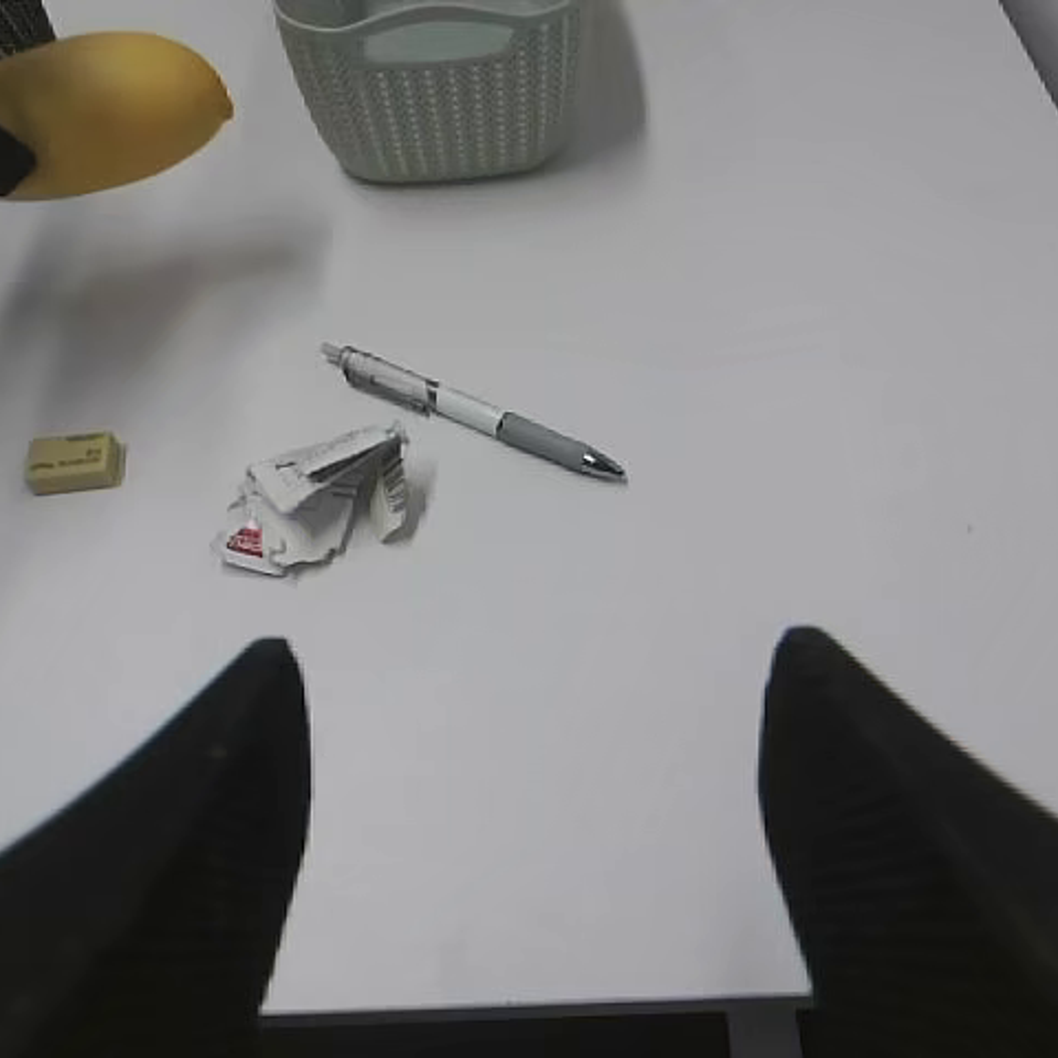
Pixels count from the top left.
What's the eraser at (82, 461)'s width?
2.2 cm
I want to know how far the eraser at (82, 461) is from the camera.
42.7 cm
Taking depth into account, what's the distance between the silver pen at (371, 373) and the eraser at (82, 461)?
11.8 cm
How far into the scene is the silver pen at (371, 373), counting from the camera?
45.4 cm
